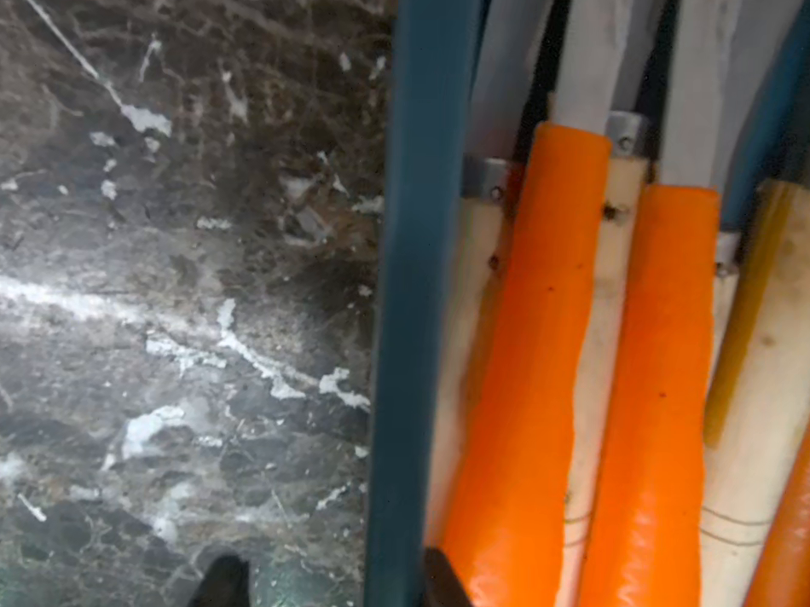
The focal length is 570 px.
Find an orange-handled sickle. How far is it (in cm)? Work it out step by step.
Pixel: (503, 523)
Edge pixels: (475, 408), (572, 420)
Size in pixels = √((572 − 475)² + (420 − 408)²) = 98 px
Actual size ≈ 1.8 cm
Depth = focal length × actual size ÷ size in pixels = 570 × 1.8 ÷ 98 = 10.5 cm
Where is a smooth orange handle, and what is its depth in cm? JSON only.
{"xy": [639, 575], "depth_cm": 11.8}
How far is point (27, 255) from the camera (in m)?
0.132
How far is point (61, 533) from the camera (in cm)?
15.7
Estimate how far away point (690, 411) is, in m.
0.118
